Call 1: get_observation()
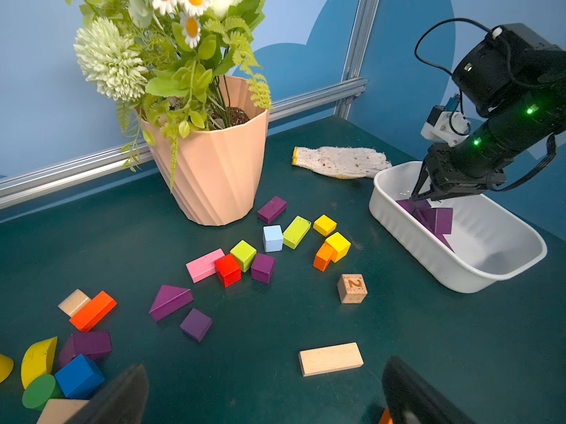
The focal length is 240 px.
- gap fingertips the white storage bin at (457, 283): 38.1 centimeters
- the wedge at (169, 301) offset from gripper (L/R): 12.3 centimeters to the left
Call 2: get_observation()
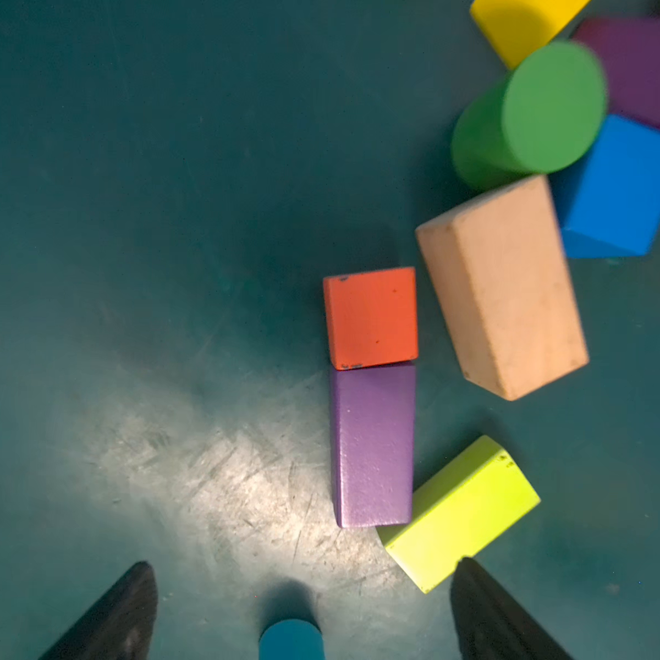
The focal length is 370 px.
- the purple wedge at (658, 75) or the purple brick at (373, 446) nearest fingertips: the purple brick
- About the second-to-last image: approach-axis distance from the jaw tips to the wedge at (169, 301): 17.9 centimeters
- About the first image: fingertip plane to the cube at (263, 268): 22.4 centimeters
